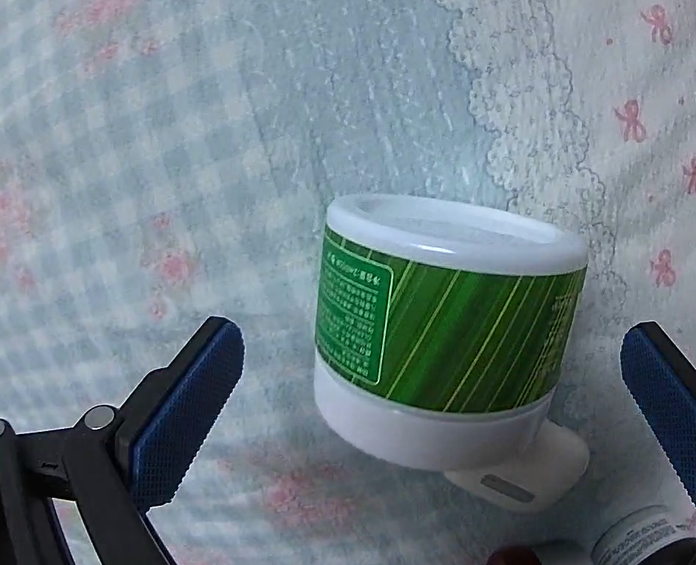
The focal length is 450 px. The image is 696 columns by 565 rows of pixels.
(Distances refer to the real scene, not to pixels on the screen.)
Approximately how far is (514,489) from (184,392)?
0.130 metres

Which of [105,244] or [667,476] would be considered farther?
[667,476]

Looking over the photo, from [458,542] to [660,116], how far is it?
204 millimetres

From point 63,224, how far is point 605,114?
206 millimetres

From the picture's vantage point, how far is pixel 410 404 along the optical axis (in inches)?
3.73

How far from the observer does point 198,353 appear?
0.337 feet

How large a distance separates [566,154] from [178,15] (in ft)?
0.469

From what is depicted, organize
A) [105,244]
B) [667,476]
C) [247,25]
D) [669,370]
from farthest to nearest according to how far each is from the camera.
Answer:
[667,476]
[105,244]
[247,25]
[669,370]

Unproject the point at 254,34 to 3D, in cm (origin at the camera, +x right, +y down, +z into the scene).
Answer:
(-3.4, -7.8, 12.8)

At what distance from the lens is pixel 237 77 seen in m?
0.132

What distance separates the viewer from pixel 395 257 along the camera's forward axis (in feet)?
0.287

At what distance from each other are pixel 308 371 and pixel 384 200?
0.220ft

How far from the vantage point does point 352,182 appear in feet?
0.461

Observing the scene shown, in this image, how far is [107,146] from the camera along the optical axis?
14.1 cm

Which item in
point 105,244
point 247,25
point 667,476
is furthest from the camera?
point 667,476

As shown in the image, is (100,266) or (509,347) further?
(100,266)

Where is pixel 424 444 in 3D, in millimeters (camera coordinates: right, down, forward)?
(16, 37, 97)

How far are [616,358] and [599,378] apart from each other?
0.035 feet

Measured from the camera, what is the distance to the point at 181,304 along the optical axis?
0.510ft

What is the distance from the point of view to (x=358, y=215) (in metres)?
0.096

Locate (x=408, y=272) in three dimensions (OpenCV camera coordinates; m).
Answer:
(0.012, -0.002, 0.087)

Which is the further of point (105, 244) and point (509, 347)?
point (105, 244)

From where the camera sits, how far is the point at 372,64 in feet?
0.424
